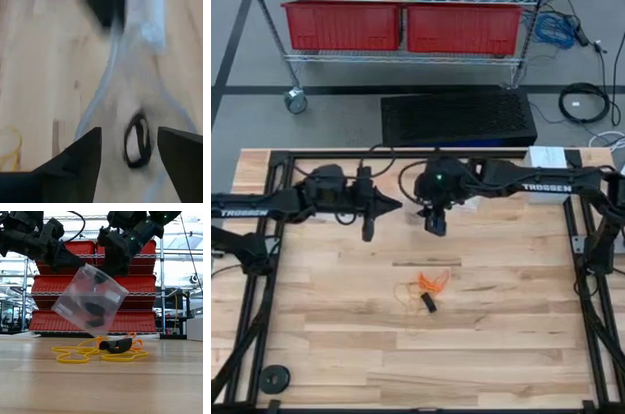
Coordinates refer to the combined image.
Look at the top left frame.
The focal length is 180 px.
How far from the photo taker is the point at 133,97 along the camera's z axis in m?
0.287

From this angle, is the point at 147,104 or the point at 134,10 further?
the point at 134,10

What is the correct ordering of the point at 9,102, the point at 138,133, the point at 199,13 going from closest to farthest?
the point at 138,133 < the point at 9,102 < the point at 199,13

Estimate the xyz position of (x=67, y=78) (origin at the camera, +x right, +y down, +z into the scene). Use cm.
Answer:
(-5.7, -3.9, 31.3)

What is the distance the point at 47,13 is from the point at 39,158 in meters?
0.283

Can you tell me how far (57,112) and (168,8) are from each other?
0.955 ft

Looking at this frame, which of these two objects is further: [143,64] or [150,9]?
[150,9]

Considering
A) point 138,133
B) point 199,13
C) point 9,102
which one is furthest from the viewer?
point 199,13

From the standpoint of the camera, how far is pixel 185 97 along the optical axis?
27.8 centimetres

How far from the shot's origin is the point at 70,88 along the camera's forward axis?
0.305m

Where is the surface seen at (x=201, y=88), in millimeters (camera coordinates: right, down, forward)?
(160, -21, 282)

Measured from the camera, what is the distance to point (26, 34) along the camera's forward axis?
1.184ft

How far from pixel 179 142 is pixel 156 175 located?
0.595ft

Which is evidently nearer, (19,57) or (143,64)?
(143,64)

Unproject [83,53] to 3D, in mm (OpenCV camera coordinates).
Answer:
(-31, -86, 329)

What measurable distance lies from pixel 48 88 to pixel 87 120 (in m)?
0.088

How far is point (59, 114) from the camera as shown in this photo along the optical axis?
0.290 meters

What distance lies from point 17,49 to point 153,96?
0.260 metres

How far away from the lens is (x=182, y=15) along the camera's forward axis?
13.44 inches

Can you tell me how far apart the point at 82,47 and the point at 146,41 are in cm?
11.8

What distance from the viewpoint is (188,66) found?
29.9cm

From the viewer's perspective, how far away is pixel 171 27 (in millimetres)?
333

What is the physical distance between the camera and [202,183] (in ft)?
0.221
